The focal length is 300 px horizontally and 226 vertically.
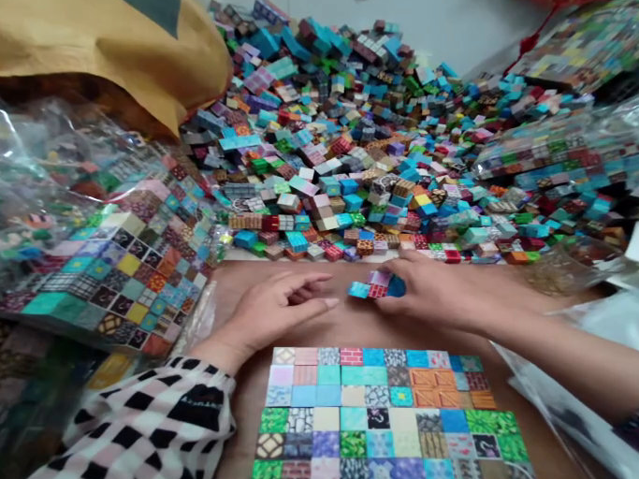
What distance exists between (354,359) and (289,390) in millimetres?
65

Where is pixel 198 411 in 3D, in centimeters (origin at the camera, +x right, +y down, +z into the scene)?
(-8.6, 16.2, 20.5)

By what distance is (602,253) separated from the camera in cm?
42.1

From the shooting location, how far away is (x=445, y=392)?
0.238m

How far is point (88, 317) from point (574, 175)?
623 mm

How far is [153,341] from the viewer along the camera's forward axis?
0.920ft

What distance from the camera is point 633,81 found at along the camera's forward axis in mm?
639

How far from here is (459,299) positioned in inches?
9.56

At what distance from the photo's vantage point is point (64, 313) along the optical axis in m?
0.202

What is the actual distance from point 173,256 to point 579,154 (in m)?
0.552

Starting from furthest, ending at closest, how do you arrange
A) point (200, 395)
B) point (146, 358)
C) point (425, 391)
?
point (146, 358) → point (425, 391) → point (200, 395)

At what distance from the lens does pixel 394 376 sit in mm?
249

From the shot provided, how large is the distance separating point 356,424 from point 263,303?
0.496ft

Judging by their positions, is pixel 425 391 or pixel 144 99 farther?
pixel 144 99

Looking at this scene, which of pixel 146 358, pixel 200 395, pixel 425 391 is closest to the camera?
pixel 200 395

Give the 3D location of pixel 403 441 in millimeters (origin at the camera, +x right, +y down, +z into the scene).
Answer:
(64, 203, 209)

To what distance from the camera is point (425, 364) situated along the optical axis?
257mm

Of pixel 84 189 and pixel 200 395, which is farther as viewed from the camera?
pixel 84 189

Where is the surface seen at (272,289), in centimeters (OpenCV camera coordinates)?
(-4.6, 6.6, 29.7)

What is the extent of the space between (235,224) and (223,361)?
213mm

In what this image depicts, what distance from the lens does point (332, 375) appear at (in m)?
0.249

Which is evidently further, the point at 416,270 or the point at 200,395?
the point at 416,270

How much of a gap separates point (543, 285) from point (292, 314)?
33.6cm
